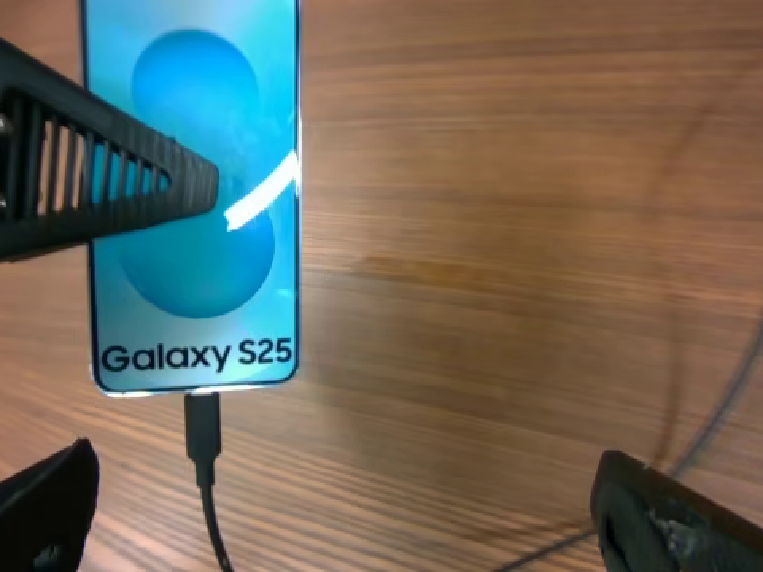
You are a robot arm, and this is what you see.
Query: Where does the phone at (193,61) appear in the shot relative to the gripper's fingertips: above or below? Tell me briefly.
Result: The phone at (193,61) appears above the gripper's fingertips in the shot.
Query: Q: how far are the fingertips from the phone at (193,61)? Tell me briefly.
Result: From the fingertips, the distance to the phone at (193,61) comes to 13.5 cm.
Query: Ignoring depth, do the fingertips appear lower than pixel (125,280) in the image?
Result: Yes.
